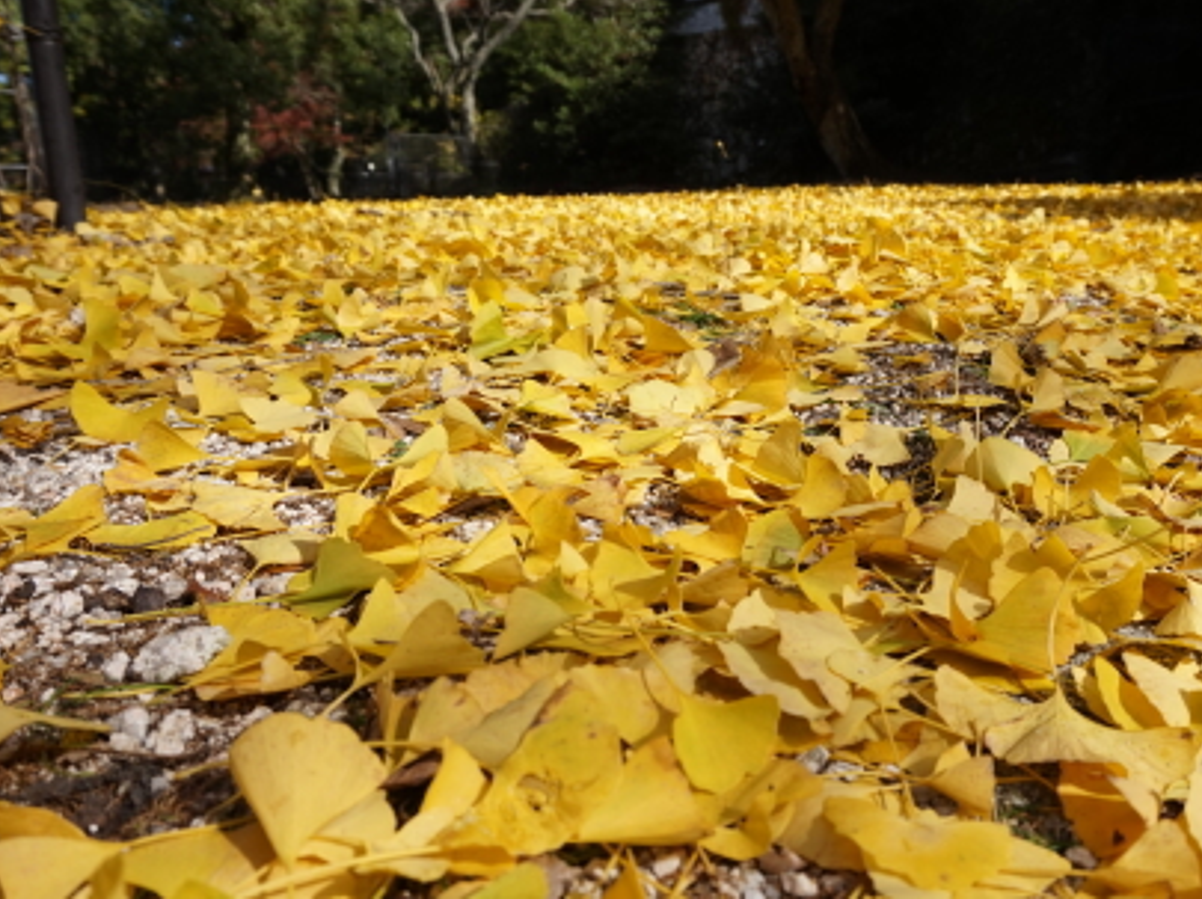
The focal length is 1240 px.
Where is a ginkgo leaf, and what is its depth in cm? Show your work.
Location: (1093, 743)
Edge pixels: (992, 728), (1194, 761)
Apparent span = sqrt((1194 - 992)**2 + (761 - 728)**2) = 205 px
Real span ~ 5.8 cm
Depth = focal length * real span / apparent span = 1240 * 5.8 / 205 = 35.1 cm
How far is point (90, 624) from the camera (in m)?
0.423
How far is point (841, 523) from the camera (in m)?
0.508
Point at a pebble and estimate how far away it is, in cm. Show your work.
Location: (179, 654)
Edge pixels: (135, 672), (227, 633)
Apparent span = sqrt((227 - 135)**2 + (672 - 633)**2) = 100 px
Real span ~ 3.2 cm
Depth = focal length * real span / apparent span = 1240 * 3.2 / 100 = 39.7 cm
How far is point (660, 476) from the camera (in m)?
0.559
